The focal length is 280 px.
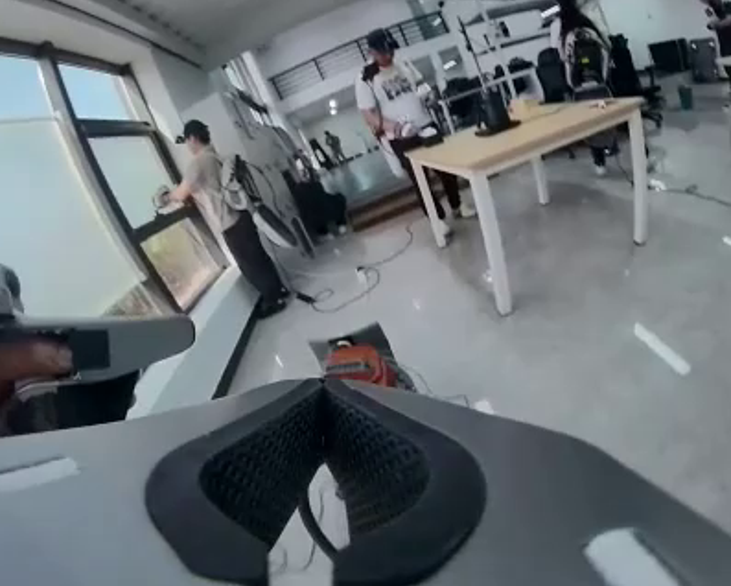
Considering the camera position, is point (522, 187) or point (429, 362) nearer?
point (429, 362)

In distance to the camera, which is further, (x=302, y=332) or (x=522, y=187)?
(x=522, y=187)

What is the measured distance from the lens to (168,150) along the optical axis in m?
1.82

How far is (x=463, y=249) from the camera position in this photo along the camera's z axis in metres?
1.88

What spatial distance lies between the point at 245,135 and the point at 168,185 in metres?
0.81

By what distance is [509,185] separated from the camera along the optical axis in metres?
2.44

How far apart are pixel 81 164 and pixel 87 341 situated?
76.30 inches

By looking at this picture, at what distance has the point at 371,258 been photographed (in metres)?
2.29

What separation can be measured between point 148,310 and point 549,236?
255.5cm

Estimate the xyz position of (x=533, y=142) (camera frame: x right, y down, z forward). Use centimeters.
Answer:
(63.1, -51.4, 86.7)

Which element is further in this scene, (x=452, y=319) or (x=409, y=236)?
(x=409, y=236)

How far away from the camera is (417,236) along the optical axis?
2.31m

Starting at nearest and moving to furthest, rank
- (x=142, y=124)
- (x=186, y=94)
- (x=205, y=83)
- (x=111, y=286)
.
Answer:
(x=111, y=286)
(x=142, y=124)
(x=186, y=94)
(x=205, y=83)

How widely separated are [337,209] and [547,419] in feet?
8.80

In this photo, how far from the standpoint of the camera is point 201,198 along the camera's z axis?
163.7cm

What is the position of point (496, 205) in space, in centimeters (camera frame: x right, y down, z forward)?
(112.2, -69.9, 221.5)

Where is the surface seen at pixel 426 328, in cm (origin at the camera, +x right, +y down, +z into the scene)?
(30.2, 18.1, 141.4)

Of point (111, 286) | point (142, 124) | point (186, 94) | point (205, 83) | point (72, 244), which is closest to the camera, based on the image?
point (72, 244)

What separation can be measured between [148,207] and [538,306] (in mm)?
2485

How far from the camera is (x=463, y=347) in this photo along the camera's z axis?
4.054 ft

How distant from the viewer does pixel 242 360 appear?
1.74m

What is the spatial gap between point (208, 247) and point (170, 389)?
153.1 centimetres

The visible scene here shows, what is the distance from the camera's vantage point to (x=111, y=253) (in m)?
1.25
